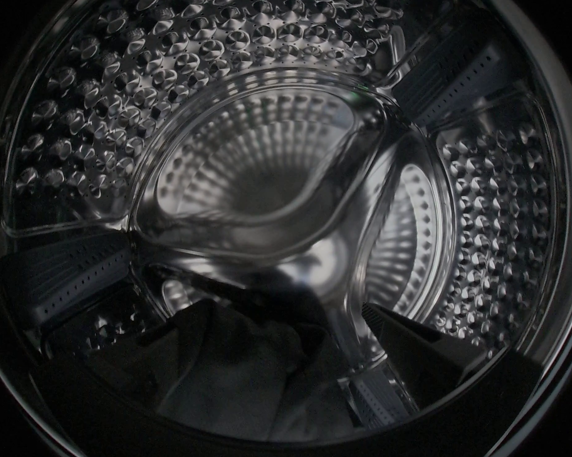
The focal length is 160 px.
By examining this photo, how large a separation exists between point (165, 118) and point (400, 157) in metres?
0.310

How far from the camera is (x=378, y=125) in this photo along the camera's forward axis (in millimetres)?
172

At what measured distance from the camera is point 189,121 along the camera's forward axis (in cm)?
16.4

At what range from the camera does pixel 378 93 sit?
0.519 ft

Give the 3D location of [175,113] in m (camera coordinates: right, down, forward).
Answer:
(-0.139, -0.145, 0.147)

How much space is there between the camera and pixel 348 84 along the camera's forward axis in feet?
0.528

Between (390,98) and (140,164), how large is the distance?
1.167 ft

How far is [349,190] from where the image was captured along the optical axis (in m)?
0.160

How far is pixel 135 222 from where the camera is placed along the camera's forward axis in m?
0.169

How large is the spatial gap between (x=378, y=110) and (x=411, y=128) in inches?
2.39

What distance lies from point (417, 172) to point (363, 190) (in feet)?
0.438

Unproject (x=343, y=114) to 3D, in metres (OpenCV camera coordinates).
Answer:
(0.078, -0.154, 0.180)

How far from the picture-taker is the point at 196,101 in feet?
0.498

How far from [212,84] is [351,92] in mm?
182

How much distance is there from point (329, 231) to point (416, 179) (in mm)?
184

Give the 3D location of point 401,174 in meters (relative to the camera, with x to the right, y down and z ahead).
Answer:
(0.162, -0.076, 0.188)

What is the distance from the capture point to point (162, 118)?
141mm

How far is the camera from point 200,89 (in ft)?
0.468
